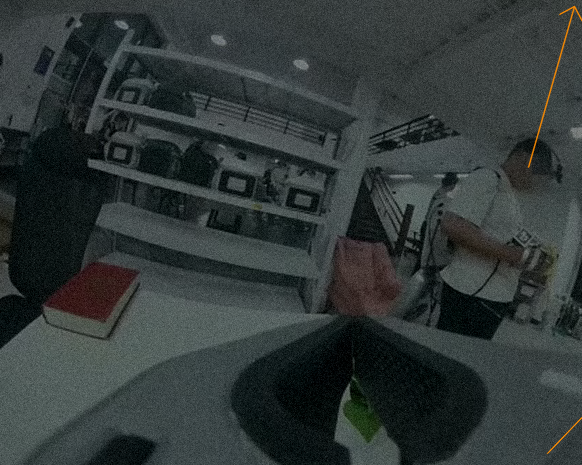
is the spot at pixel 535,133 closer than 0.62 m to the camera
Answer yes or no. No
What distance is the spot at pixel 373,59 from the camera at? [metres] 1.74
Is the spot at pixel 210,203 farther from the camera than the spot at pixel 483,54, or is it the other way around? spot at pixel 210,203
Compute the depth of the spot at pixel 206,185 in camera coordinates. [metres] 1.57
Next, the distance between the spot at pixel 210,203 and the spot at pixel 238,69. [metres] 2.28
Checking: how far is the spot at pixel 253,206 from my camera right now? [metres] 1.43
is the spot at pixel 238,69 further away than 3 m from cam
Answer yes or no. No
